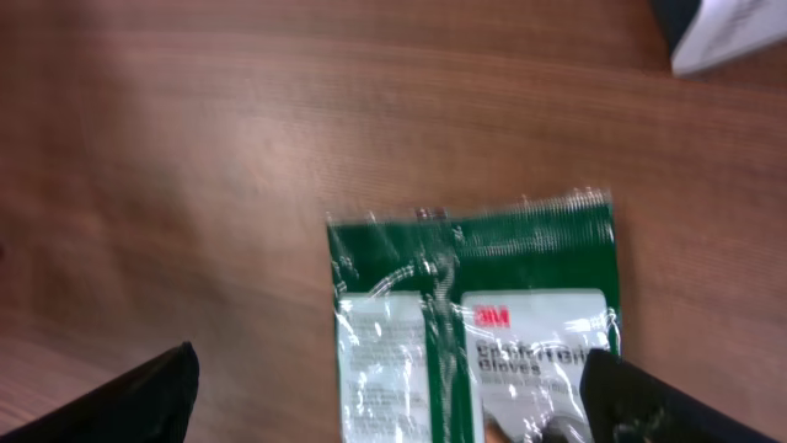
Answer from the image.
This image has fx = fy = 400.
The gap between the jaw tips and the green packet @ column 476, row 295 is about 9.9 cm.
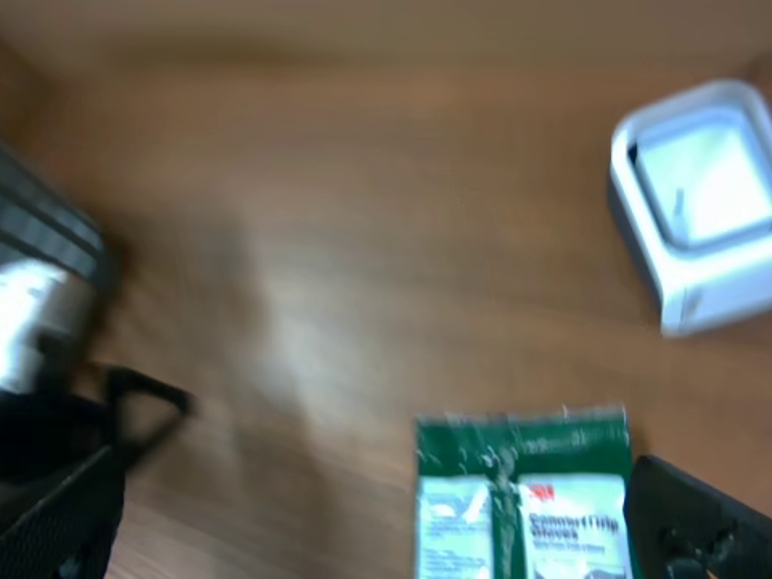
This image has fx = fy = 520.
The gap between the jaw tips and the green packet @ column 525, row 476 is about 26.1 cm.
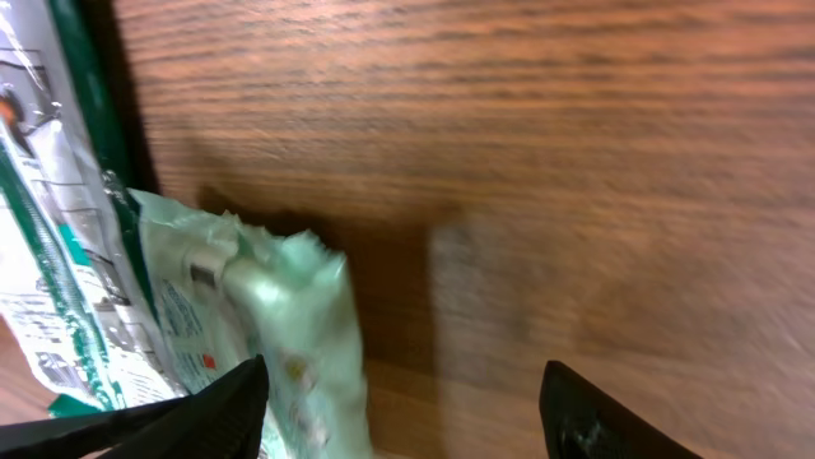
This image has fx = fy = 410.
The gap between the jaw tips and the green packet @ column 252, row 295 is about 4.1 cm.
